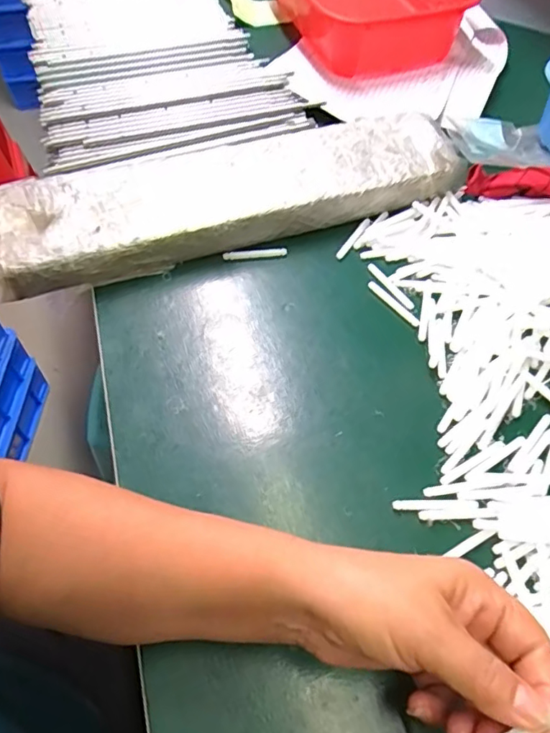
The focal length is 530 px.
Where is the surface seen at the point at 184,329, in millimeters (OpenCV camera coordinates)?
(-77, -31, 448)

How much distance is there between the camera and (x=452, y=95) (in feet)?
2.064

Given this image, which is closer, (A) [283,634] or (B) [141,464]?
(A) [283,634]

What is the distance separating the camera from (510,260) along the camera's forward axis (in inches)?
18.70

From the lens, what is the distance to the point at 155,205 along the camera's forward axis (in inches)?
18.87

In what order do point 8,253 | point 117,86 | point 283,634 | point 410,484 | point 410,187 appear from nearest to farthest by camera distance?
point 283,634 → point 410,484 → point 8,253 → point 410,187 → point 117,86

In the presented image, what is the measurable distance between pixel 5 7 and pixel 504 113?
64.02 inches

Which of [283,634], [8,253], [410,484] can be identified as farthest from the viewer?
[8,253]

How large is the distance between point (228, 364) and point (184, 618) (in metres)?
0.203

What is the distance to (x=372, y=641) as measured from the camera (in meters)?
0.237

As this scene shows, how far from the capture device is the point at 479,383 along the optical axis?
418 mm

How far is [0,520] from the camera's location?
297mm

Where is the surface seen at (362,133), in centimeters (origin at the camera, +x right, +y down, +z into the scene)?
(8.9, -23.7, 54.4)

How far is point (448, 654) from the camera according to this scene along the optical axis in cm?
22.8

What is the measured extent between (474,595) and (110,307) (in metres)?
0.363

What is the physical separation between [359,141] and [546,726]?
496 mm

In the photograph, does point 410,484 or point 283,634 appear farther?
point 410,484

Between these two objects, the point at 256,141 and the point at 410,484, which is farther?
the point at 256,141

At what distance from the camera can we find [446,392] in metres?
0.417

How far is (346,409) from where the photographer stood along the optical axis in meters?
0.410

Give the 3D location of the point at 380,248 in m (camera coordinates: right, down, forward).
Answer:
(0.100, -0.111, 0.502)

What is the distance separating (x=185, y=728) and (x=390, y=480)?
20.0 centimetres

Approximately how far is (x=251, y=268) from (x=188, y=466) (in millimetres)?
203
